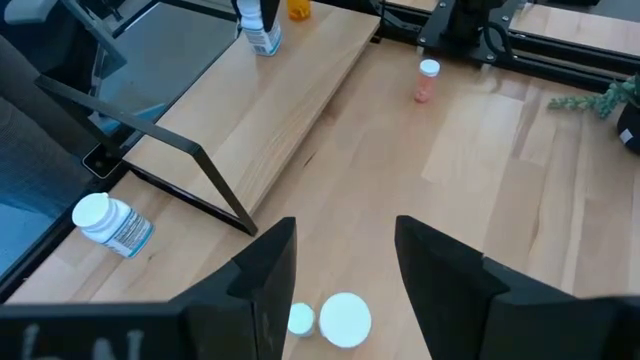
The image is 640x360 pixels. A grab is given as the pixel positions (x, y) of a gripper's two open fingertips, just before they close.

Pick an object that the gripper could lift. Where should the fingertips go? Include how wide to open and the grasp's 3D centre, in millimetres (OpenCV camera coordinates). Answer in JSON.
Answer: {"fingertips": [[409, 80], [442, 86]], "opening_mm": 46, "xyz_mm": [155, -138, 468]}

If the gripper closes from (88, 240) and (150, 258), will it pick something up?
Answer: No

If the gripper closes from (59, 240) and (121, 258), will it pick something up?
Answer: No

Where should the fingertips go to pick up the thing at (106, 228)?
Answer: [[80, 250], [131, 192]]

